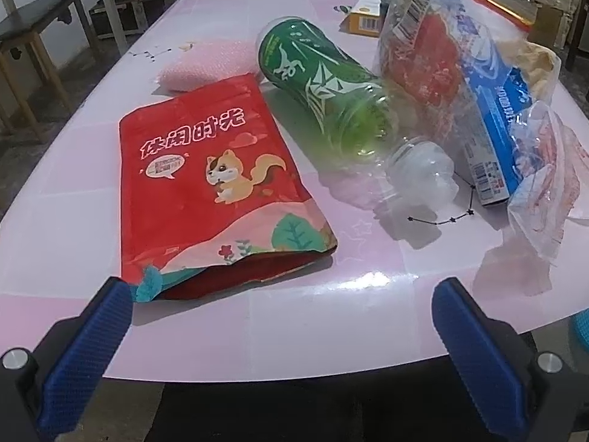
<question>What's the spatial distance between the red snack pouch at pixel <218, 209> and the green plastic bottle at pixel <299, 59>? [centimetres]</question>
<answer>13.8</answer>
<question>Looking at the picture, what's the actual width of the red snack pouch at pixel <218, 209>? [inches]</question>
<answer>5.0</answer>
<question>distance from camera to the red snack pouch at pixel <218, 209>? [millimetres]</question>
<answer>236</answer>
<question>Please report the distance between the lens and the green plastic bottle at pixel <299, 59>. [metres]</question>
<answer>0.288</answer>
